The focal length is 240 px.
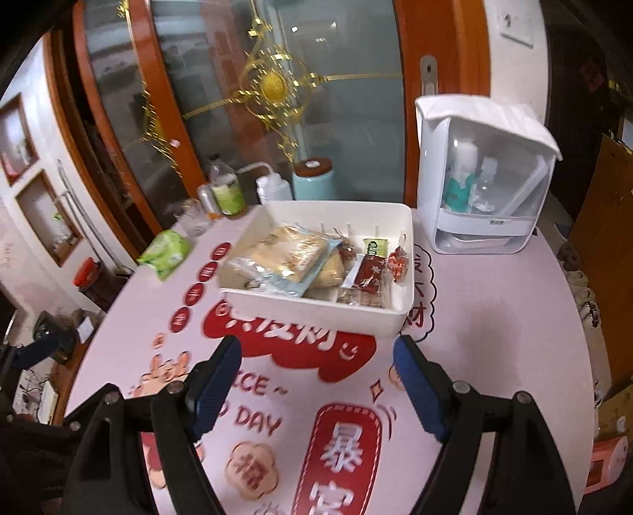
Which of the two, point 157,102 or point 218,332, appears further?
point 157,102

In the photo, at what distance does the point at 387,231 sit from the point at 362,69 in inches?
14.80

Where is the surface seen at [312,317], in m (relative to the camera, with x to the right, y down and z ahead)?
(-0.007, 0.068, 0.362)

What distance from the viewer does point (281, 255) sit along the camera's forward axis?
1.268 feet

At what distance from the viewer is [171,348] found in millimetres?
398

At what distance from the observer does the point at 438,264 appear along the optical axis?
0.44 m

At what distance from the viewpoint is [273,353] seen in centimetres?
37.2

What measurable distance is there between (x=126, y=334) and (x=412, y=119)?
2.724 ft

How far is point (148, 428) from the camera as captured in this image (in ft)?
0.21

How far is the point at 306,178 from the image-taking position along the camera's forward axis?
50.1 centimetres

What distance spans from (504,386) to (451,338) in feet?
0.41

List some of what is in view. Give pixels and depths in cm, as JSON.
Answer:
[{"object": "white snack tray", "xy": [317, 315], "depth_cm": 35.3}]

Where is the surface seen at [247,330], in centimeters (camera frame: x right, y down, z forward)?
(-12.4, 10.4, 40.8)

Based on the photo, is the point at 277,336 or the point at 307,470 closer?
the point at 307,470

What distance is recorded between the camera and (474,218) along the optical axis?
35.7 centimetres

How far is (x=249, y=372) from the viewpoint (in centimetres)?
35.2

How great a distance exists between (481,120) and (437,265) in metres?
0.29

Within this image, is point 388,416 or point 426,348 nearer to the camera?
point 388,416
